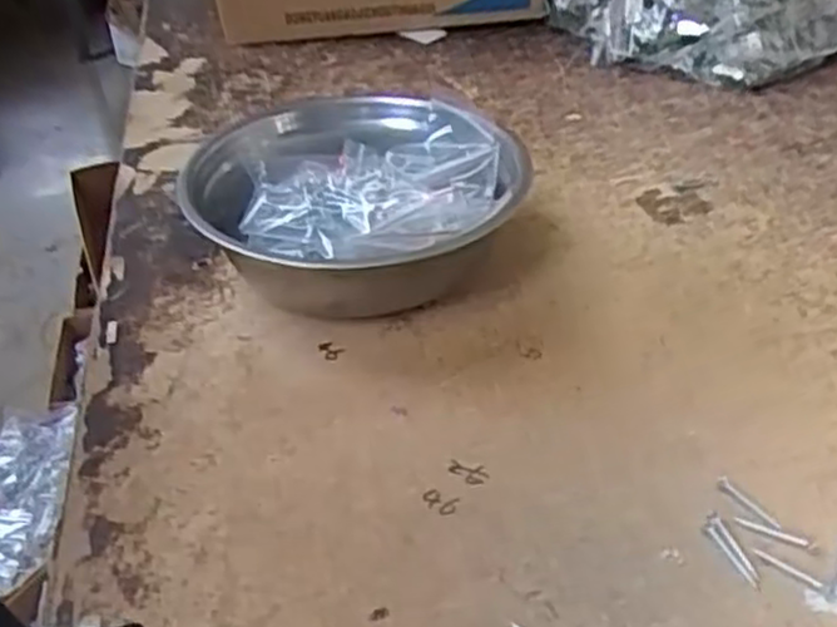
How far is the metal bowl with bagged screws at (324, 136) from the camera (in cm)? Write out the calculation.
Opposite edges: (176, 183), (532, 183)
True span ~ 21.5 cm
Span in the image = 532 - 176 = 356 px
Focal length ~ 890 px
Depth = focal length * true span / span in the image = 890 * 21.5 / 356 = 53.8 cm
